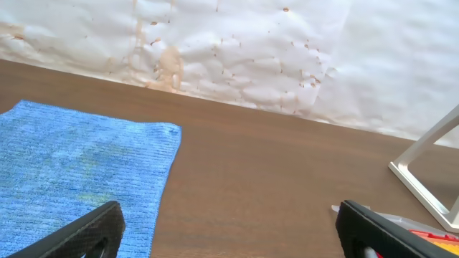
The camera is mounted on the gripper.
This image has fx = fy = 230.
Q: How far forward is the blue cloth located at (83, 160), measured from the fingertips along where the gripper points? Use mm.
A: roughly 195 millimetres
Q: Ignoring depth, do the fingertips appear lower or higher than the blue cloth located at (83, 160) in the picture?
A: lower
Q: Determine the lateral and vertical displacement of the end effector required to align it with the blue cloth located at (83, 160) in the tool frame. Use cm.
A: 21.7 centimetres to the left, then 11.4 centimetres down
